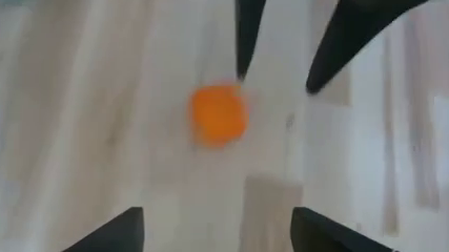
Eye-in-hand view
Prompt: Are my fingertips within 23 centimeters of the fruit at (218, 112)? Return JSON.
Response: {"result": true}

